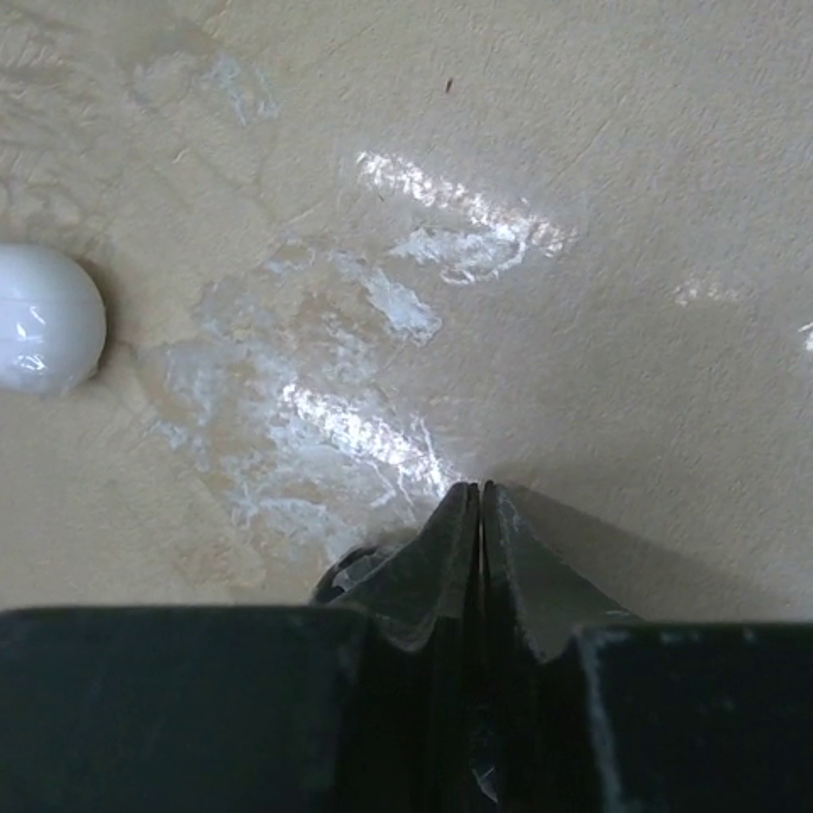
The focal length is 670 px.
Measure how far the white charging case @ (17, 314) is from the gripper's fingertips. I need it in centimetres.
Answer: Roughly 12.4 centimeters
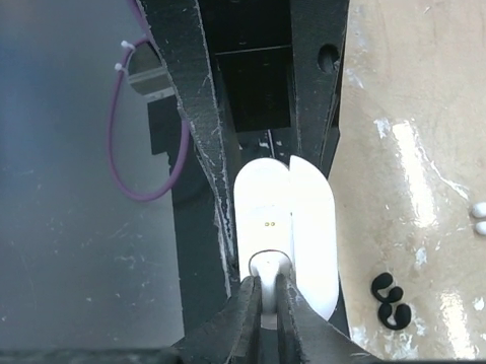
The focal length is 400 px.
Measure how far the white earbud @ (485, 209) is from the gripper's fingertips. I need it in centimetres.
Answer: Roughly 26.4 centimeters
